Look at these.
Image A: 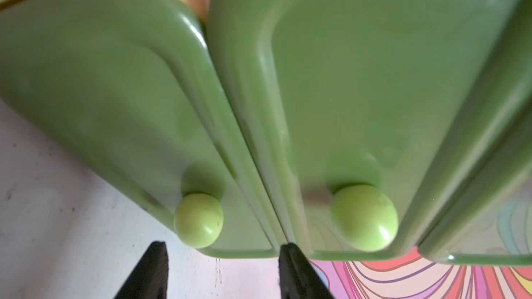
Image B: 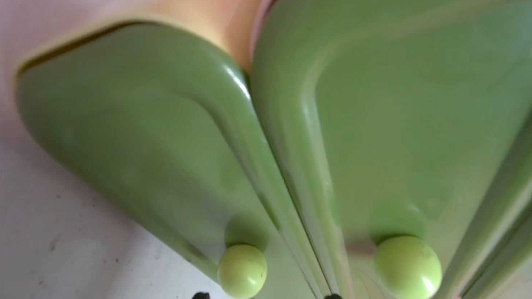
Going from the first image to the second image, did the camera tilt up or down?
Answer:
up
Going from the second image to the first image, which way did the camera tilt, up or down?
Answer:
down
